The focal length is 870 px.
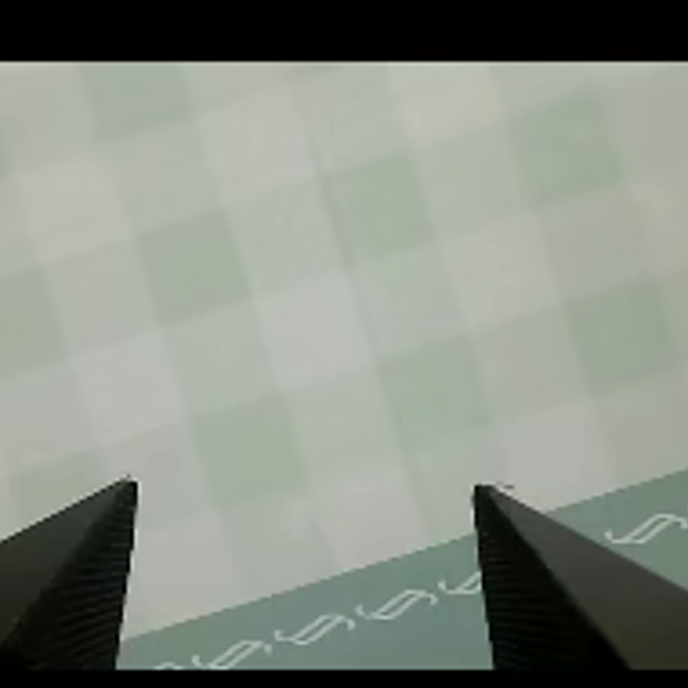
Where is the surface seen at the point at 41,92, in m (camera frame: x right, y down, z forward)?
(-0.121, -0.101, 0.350)

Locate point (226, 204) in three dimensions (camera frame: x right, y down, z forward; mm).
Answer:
(-47, -56, 349)

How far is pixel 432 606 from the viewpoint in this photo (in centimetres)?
34.7

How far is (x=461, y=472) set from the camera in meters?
0.35

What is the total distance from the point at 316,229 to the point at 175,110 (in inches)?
2.92

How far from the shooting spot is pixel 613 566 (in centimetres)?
9.6

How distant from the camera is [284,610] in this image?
34.6cm

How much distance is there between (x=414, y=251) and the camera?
1.148ft

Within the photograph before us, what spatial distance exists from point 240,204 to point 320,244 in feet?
0.12

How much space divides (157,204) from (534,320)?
0.16 metres

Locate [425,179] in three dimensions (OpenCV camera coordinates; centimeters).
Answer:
(3.2, -6.6, 35.1)

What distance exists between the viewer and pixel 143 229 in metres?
0.35

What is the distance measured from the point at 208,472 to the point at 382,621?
9.2cm

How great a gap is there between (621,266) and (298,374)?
5.33 inches

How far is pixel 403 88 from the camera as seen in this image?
0.35 metres

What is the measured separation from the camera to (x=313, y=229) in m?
0.35

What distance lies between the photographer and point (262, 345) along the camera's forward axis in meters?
0.35

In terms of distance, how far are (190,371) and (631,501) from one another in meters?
0.18
